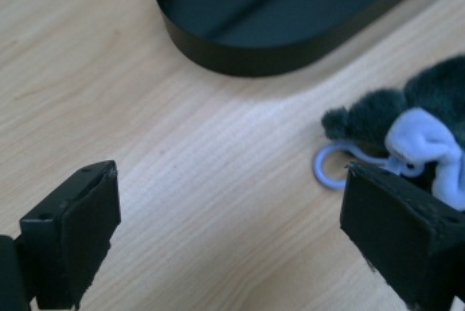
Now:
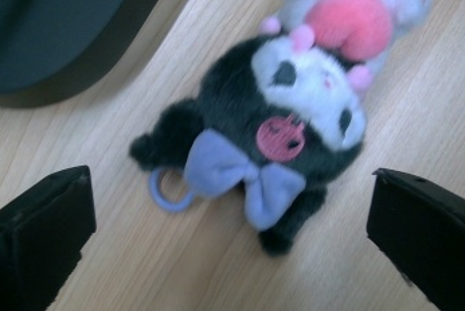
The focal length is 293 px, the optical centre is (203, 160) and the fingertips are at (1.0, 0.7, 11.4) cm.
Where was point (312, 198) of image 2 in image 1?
out of view
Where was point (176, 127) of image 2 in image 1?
[381, 104]
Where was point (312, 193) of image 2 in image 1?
out of view
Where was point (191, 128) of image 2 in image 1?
[394, 108]
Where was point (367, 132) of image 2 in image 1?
out of view
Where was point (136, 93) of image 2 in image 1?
[323, 89]
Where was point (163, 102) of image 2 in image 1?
[345, 101]
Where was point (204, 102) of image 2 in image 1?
[421, 87]
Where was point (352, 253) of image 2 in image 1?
out of view
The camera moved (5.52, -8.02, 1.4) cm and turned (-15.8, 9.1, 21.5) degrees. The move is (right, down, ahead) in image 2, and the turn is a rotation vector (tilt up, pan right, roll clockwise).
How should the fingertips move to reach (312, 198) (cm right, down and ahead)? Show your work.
In image 1: out of view, so can't triangulate
Depth by eye ~ 13.2 cm
Right of the camera = (x - centre x) * depth / focal length = (312 - 203) * 13.2 / 293 = 4.9 cm
Down from the camera = (y - centre y) * depth / focal length = (198 - 160) * 13.2 / 293 = 1.7 cm
From the fingertips = (right, down, depth) - fingertips = (4.9, 1.7, 13.2) - (1.0, 0.7, 11.4) = (3.9, 1.0, 1.8) cm
Would the fingertips close on that exact spot? maybe
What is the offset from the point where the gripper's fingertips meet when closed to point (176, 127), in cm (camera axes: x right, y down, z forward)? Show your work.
In image 1: (381, 104)
Lens distortion: small
With the camera's turn undone = (381, 104) rotated by (15.8, -9.1, -21.5) degrees = (292, -36)
Disparity in y = -36 - 127 = -163 px
Pixels from centre = -36 - 160 = -196 px
Depth = (focal length * move down - pixels from centre * move ahead) / disparity = (293 * (-8.02) - (-196) * 1.4) / (-163) = (-2349.86 - (-274.4)) / (-163) = -2075.46 / (-163) = 12.7 cm
Right of the camera = (x - centre x) * depth / focal length = (176 - 203) * 12.7 / 293 = -1.2 cm
Down from the camera = (y - centre y) * depth / focal length = (127 - 160) * 12.7 / 293 = -1.4 cm
From the fingertips = (right, down, depth) - fingertips = (-1.2, -1.4, 12.7) - (1.0, 0.7, 11.4) = (-2.2, -2.1, 1.3) cm
Would the fingertips close on that exact spot? no
